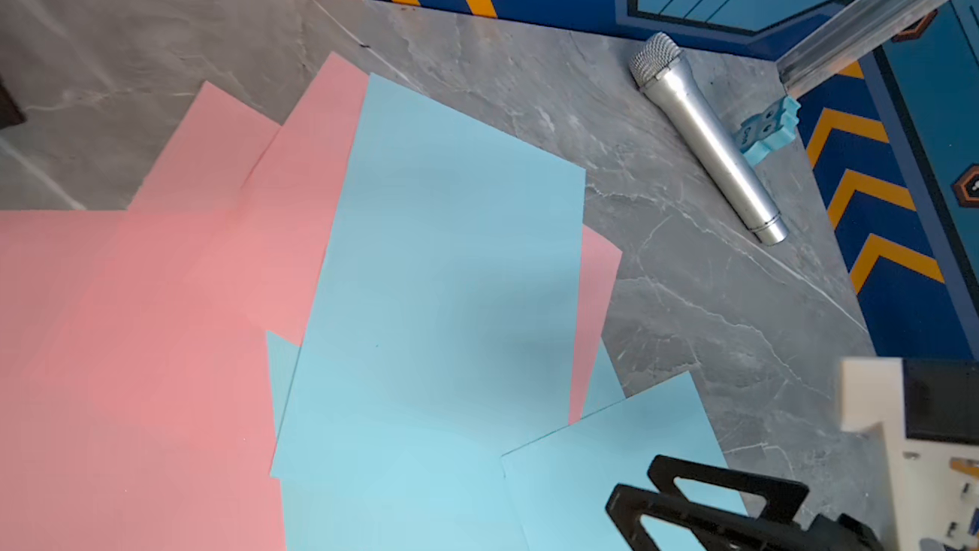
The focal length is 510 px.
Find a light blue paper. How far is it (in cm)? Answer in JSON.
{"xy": [436, 358], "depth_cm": 36.6}
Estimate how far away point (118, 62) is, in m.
0.333
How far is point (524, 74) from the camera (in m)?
0.470
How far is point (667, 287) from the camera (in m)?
0.472
